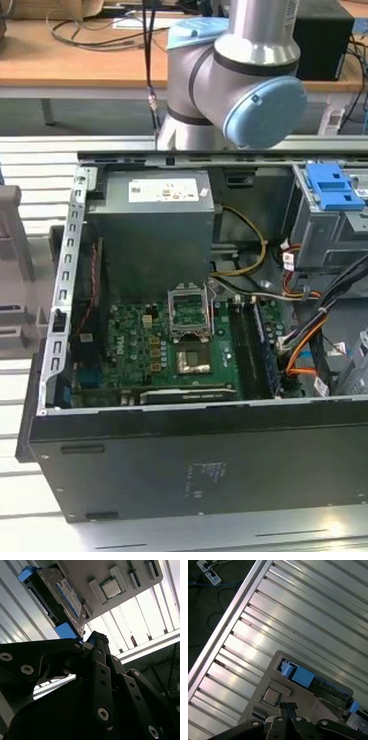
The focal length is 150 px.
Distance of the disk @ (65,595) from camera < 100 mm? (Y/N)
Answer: N
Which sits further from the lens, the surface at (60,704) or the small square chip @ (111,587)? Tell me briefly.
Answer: The small square chip @ (111,587), by depth.
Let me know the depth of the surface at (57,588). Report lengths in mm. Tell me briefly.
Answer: About 205 mm.
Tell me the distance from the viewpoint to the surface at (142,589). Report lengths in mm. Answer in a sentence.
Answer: The depth is 311 mm.
